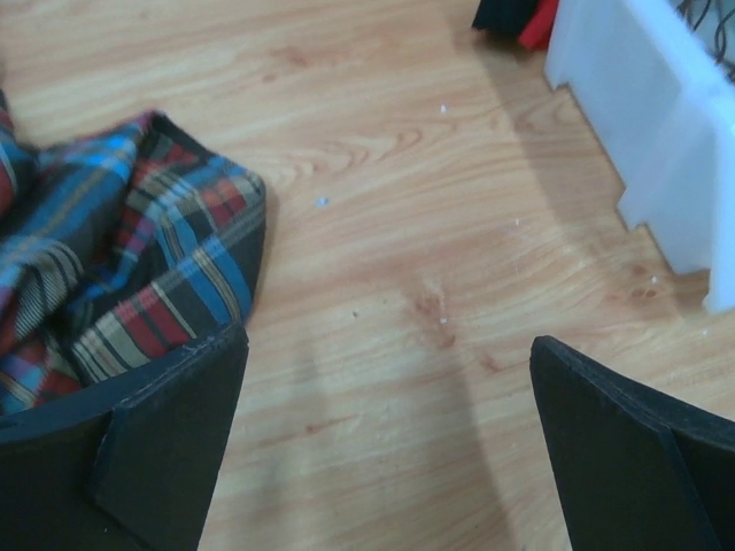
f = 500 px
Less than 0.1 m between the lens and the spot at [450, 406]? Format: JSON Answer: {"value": false}
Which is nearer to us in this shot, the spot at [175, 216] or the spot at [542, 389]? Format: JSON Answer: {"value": "spot at [542, 389]"}
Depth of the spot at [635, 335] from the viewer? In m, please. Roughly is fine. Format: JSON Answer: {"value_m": 0.20}
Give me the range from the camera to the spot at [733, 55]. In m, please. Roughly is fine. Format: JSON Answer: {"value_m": 0.25}
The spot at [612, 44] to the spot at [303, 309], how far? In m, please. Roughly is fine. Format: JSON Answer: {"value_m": 0.17}
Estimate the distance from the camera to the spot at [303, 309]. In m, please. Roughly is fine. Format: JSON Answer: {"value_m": 0.22}
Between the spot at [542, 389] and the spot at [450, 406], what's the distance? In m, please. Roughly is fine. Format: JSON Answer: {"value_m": 0.06}
